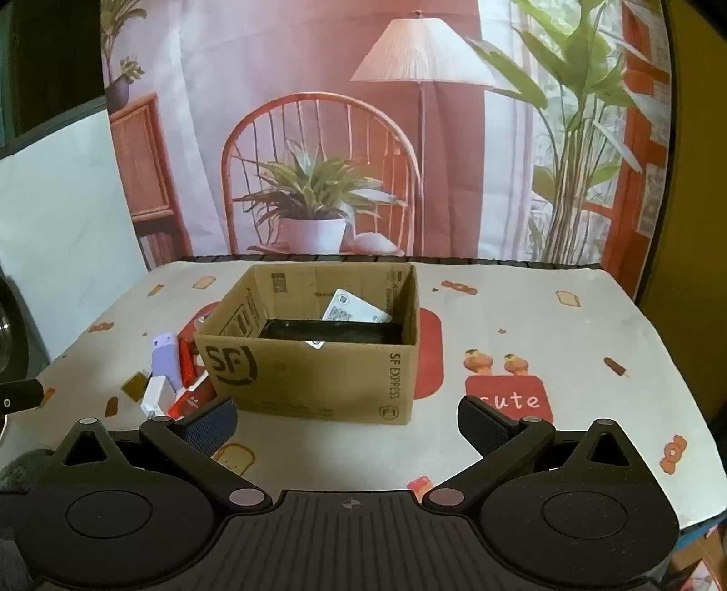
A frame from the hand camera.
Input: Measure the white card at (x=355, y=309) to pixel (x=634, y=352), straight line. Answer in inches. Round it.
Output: Straight-line distance, the white card at (x=355, y=309) to pixel (x=634, y=352): 17 in.
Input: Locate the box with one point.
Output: (x=314, y=368)
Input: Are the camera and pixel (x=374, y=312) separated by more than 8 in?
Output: yes
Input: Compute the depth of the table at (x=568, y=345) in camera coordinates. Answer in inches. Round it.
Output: The photo places the table at (x=568, y=345) at a depth of 16 in.
